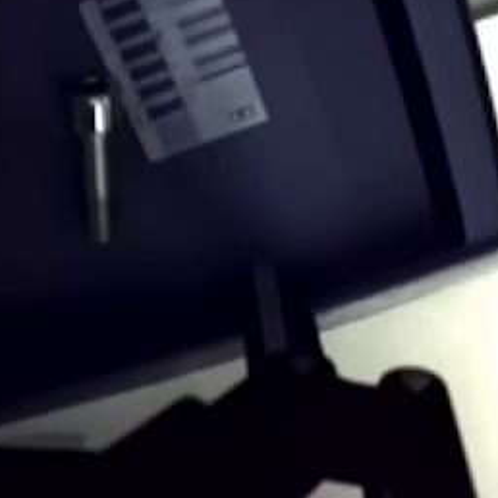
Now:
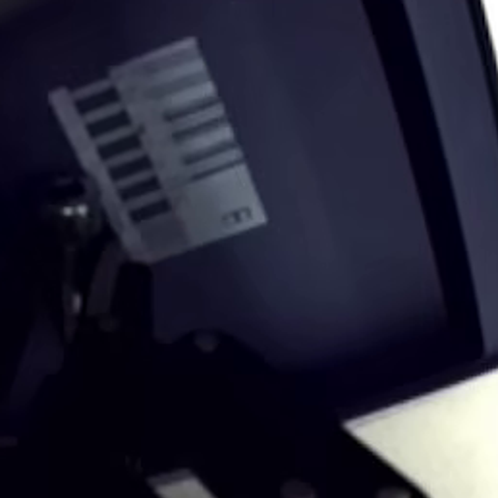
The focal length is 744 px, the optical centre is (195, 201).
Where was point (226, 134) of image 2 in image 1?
[232, 39]
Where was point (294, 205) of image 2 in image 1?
[292, 104]
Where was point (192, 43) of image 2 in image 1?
out of view
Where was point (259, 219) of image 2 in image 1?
[261, 116]
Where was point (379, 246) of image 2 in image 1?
[369, 143]
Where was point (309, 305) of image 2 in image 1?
[308, 199]
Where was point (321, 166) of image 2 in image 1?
[315, 69]
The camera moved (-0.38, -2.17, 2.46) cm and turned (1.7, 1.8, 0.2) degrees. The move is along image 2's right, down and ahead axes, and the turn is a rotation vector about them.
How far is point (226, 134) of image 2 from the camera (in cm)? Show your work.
In image 1: (232, 39)
Lens distortion: small
Corrected for the turn = (232, 39) rotated by (-1.7, -1.8, -0.2) degrees = (208, 62)
Disparity in y = 62 - 134 = -72 px
Pixels from centre = 62 - 201 = -139 px
Depth = (focal length · move down - pixels from centre · move ahead) / disparity = (744 · (-2.17) - (-139) · 2.46) / (-72) = (-1614.48 - (-341.94)) / (-72) = -1272.54 / (-72) = 17.7 cm
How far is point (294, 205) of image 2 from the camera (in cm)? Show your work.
In image 1: (292, 104)
Lens distortion: small
Corrected for the turn = (292, 104) rotated by (-1.7, -1.8, -0.2) degrees = (268, 126)
Disparity in y = 126 - 205 = -79 px
Pixels from centre = 126 - 201 = -75 px
Depth = (focal length · move down - pixels from centre · move ahead) / disparity = (744 · (-2.17) - (-75) · 2.46) / (-79) = (-1614.48 - (-184.5)) / (-79) = -1429.98 / (-79) = 18.1 cm
